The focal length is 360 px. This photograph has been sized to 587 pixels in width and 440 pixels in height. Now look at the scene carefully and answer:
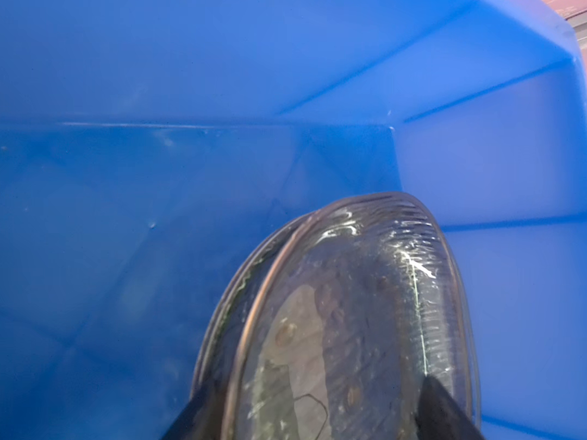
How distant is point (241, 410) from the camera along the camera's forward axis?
9.1 cm

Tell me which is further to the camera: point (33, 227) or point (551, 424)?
point (551, 424)

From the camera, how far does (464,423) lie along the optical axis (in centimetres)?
7.6

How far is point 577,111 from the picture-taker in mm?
133

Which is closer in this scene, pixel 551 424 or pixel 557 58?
pixel 557 58

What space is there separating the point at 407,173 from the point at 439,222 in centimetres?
3.0

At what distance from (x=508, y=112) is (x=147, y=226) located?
15.1 cm

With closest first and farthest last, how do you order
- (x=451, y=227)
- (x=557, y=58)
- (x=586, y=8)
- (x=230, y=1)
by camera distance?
(x=230, y=1), (x=557, y=58), (x=451, y=227), (x=586, y=8)

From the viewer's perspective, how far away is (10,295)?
9.8cm

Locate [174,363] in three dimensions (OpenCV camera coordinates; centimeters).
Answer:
(-3.6, 4.1, 12.1)

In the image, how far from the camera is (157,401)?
117mm

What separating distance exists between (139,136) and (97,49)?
0.047m

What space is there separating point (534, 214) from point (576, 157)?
1.08 inches

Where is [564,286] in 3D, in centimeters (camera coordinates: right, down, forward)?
(11.5, 2.6, 14.8)

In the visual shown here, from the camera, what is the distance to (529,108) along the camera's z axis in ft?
0.475

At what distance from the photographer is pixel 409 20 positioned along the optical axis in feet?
0.269

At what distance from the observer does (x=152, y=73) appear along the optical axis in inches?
3.42

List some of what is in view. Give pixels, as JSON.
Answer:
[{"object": "clear plate", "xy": [347, 347]}]
